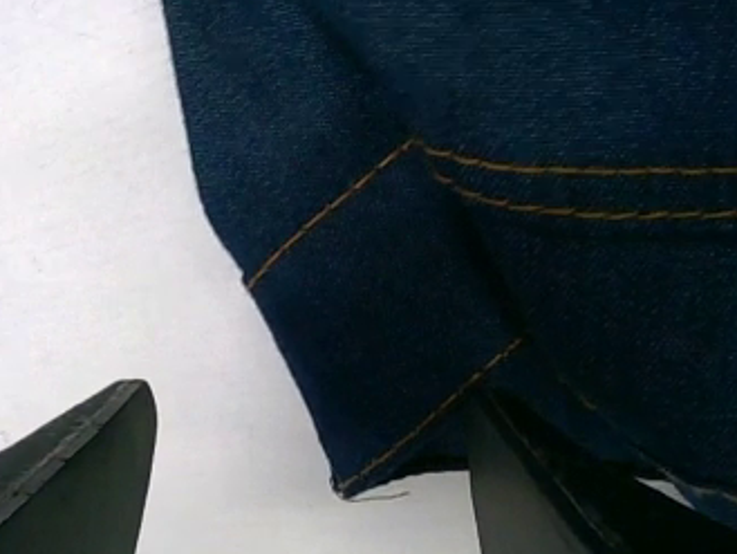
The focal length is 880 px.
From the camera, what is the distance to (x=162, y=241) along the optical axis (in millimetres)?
201

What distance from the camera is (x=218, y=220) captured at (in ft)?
0.521

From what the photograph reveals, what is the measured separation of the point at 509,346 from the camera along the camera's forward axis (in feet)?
0.499

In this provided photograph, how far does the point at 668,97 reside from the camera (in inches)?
4.89

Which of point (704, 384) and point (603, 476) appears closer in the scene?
point (603, 476)

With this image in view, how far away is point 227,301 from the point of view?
0.661ft

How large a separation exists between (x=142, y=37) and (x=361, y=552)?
13.2cm

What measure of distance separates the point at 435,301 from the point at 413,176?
0.073 ft

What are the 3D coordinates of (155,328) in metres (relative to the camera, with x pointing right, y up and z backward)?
(-0.052, -0.013, -0.211)

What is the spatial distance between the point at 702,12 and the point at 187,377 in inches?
5.62

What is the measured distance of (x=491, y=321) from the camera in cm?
15.1

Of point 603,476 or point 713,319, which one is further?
point 713,319

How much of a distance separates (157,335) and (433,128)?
0.348ft

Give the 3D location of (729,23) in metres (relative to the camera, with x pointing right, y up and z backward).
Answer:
(0.049, 0.034, -0.121)

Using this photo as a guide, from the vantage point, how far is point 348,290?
153 mm

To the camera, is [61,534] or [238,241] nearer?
[61,534]

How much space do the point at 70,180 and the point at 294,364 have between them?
79 millimetres

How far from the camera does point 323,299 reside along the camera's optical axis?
0.155 meters

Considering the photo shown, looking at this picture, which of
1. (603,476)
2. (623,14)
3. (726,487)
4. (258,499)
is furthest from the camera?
(258,499)

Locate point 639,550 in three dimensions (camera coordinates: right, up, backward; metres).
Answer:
(0.024, -0.024, -0.077)

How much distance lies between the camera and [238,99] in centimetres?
15.1

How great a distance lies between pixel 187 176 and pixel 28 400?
0.281 ft

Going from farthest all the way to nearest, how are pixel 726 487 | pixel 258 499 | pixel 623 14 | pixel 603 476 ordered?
pixel 258 499
pixel 726 487
pixel 623 14
pixel 603 476
